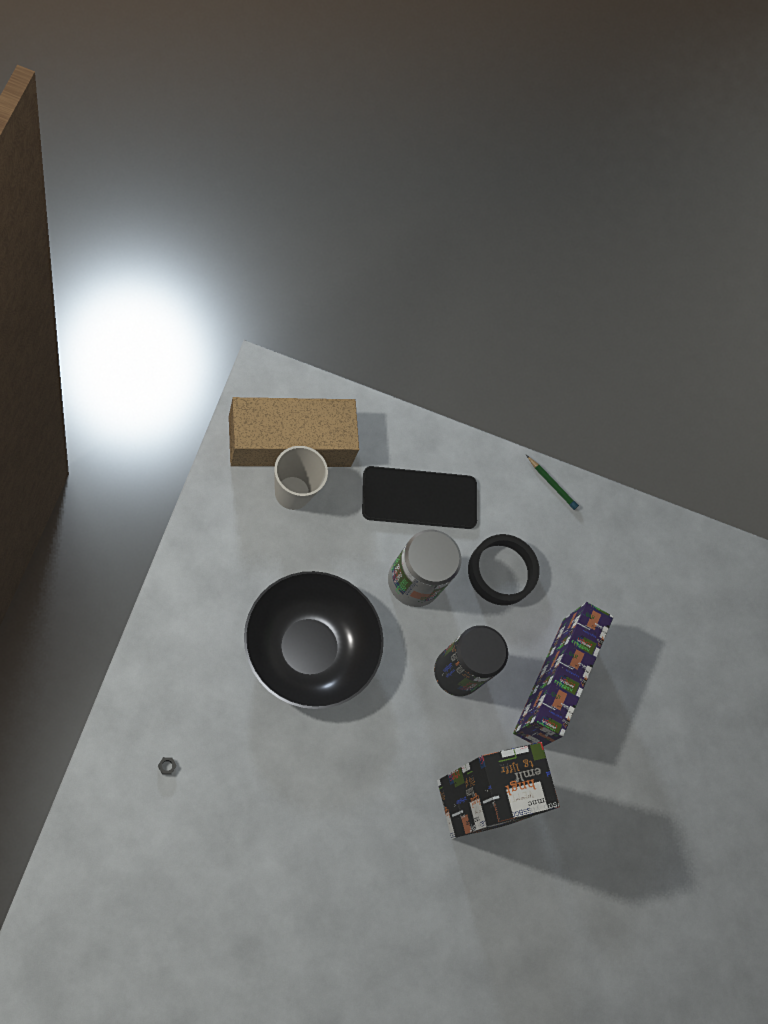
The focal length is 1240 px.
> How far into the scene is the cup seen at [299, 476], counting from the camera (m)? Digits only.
1.67
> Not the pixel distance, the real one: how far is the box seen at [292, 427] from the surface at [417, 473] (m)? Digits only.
0.19
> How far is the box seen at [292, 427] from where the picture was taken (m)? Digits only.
1.63
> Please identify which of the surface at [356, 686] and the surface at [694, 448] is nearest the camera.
surface at [356, 686]
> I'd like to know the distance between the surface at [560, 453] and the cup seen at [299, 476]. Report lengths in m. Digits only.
1.16
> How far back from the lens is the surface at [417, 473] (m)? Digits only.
1.71
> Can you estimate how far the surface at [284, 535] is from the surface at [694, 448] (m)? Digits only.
1.42
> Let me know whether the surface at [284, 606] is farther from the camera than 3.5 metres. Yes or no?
no
